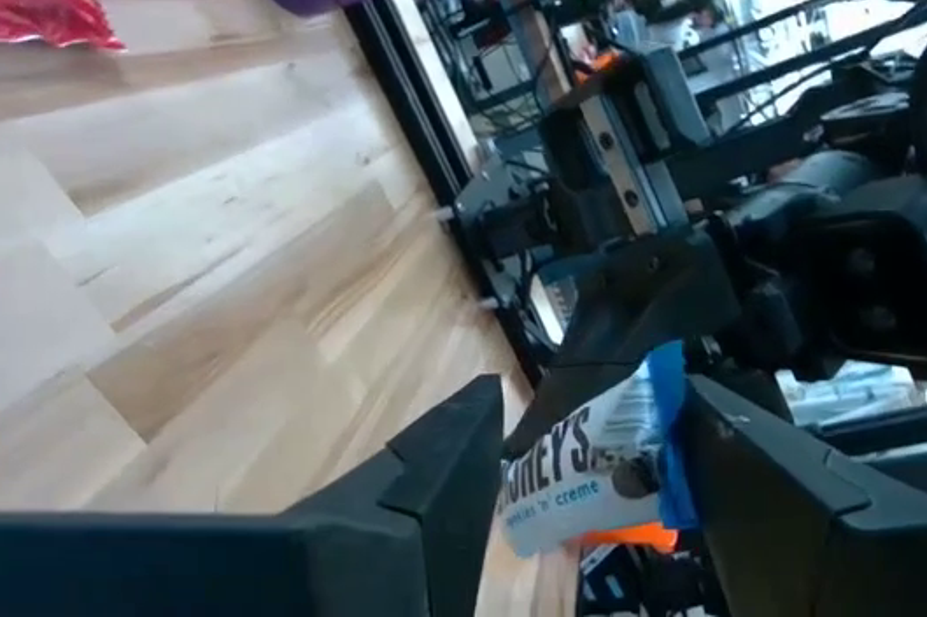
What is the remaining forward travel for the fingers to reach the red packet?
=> 16.3 centimeters.
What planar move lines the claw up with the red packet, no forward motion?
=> Left by 22.4 centimeters, then up by 9.0 centimeters.
